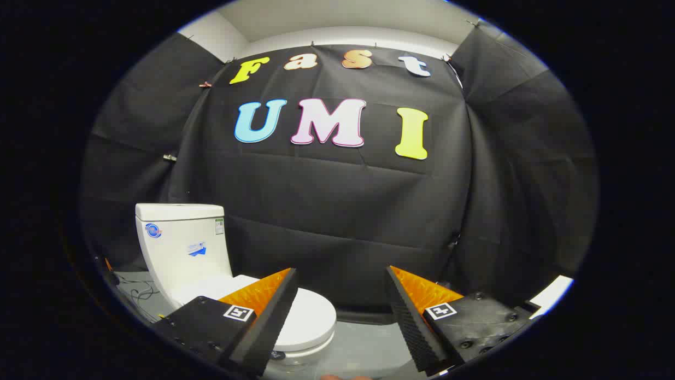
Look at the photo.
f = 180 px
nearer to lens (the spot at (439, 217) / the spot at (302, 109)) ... the spot at (439, 217)
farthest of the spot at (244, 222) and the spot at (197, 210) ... the spot at (244, 222)
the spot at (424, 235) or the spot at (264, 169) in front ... the spot at (424, 235)
